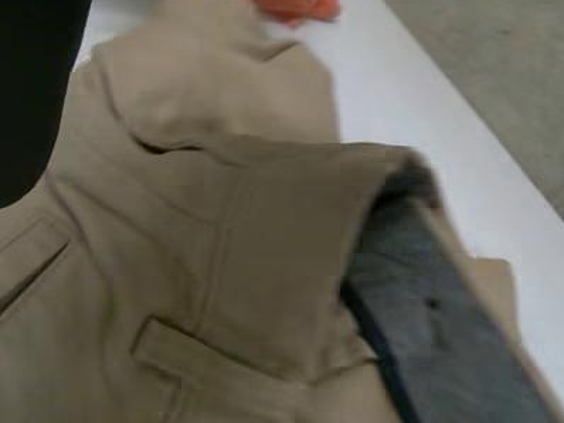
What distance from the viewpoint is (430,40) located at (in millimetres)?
775

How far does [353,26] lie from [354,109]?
0.17m

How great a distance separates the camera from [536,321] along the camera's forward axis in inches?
19.90

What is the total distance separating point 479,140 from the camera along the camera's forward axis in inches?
26.39

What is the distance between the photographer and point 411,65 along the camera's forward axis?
2.332ft

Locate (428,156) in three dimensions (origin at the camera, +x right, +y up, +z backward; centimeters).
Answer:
(15.9, 6.0, -59.1)

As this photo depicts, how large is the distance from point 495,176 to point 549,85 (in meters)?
0.14

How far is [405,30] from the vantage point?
78.6 centimetres

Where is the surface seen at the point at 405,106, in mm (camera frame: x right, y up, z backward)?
(143, 121, -629)

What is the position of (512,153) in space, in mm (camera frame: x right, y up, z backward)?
(298, 74, -696)

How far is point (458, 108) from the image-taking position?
2.293 ft

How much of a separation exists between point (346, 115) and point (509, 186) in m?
0.22

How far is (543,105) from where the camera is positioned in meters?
0.66

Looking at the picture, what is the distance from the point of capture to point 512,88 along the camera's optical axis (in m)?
0.69

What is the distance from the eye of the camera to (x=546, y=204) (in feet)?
2.13
